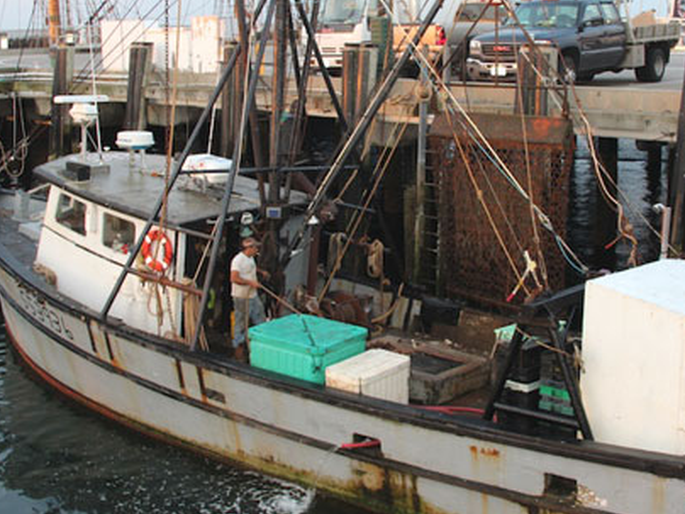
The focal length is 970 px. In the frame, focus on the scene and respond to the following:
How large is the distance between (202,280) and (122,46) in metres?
19.0

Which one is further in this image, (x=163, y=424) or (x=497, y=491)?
(x=163, y=424)

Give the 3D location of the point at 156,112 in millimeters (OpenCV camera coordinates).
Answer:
(-4227, -3296, 22306)

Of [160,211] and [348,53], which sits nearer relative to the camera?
[160,211]

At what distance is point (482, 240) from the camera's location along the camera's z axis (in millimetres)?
12977

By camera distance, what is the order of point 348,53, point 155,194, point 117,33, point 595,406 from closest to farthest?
point 595,406 → point 155,194 → point 348,53 → point 117,33

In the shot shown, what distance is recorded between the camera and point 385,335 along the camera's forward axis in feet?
39.2

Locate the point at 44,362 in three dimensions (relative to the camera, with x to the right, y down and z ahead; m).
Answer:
(-4.10, 1.45, 13.75)

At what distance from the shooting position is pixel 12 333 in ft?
49.6

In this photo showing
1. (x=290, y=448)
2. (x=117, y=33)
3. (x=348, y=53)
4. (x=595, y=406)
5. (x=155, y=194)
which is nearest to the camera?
(x=595, y=406)

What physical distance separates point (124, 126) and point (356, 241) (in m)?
12.3

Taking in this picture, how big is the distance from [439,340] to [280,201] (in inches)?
102

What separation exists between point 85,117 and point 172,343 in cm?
450

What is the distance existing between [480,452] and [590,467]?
1070mm

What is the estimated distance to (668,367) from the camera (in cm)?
824

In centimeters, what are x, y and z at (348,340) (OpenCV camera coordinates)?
(7, 89, 1053)

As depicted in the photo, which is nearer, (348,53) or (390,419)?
(390,419)

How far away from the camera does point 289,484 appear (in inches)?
423

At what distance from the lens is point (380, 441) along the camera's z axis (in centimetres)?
973

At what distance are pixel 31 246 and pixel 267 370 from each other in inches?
266

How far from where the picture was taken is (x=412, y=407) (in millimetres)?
9482

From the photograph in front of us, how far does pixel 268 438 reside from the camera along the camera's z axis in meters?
10.7

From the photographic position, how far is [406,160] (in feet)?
62.3
